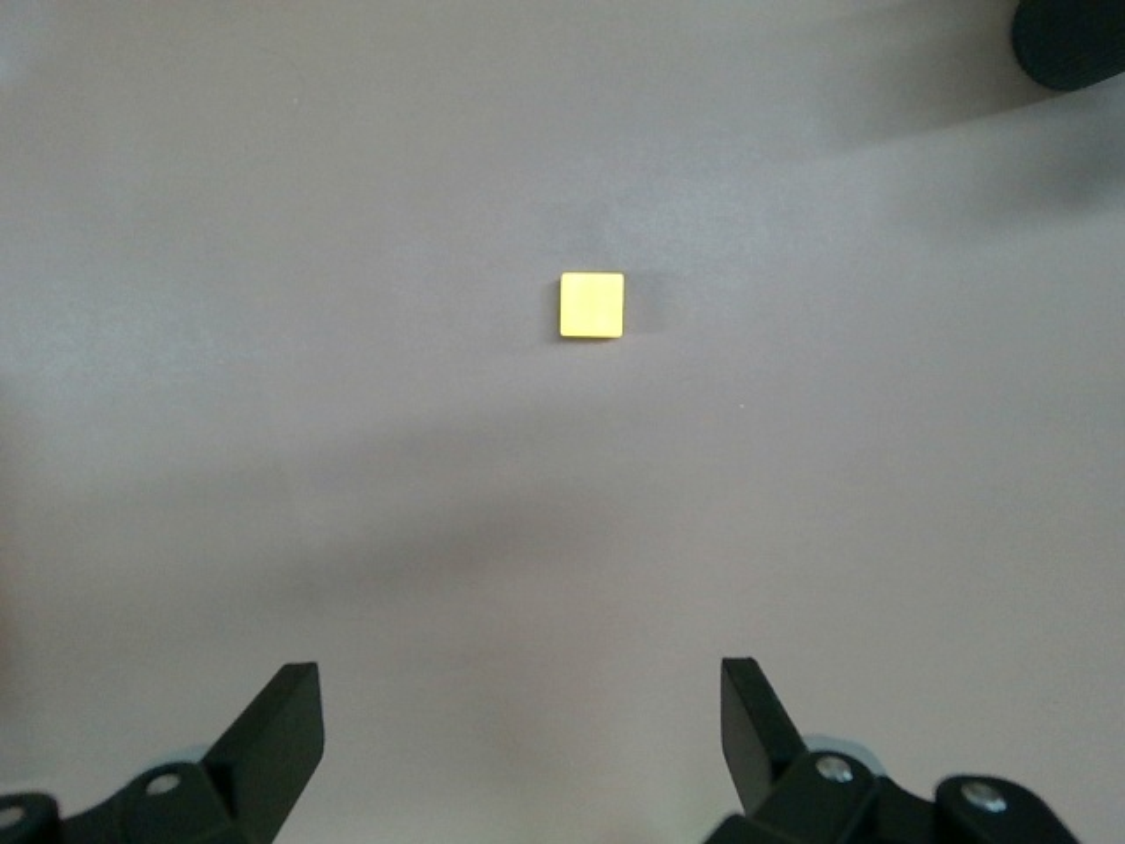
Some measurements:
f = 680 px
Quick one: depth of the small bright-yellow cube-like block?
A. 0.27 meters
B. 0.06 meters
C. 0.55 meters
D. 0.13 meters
C
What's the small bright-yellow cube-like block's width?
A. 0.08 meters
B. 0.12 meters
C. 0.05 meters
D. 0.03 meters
C
